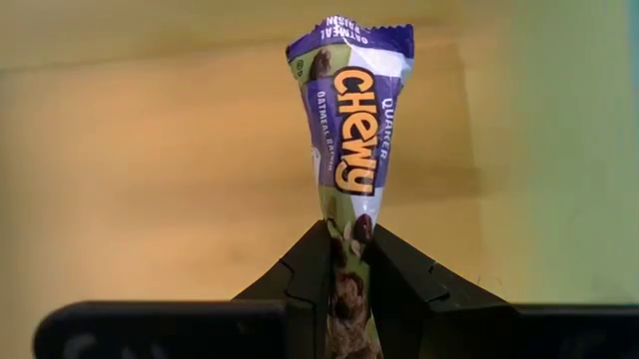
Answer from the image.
Q1. How far does the camera sit from the surface at (x=8, y=211), in cm?
A1. 16.5cm

Q2. What's the distance to the surface at (x=186, y=293) from the camera position, in cm?
A2. 16.0cm

Q3. What distance is there between the surface at (x=509, y=286) and the surface at (x=303, y=56), in cm?
A3. 14.2cm

Q4. Roughly how far is the surface at (x=330, y=118) from the surface at (x=397, y=63) in the actual scene, in cm?
A4. 2.1cm

Q5. Along the viewing direction, how far away is the surface at (x=397, y=63), in cm?
A5. 7.6cm

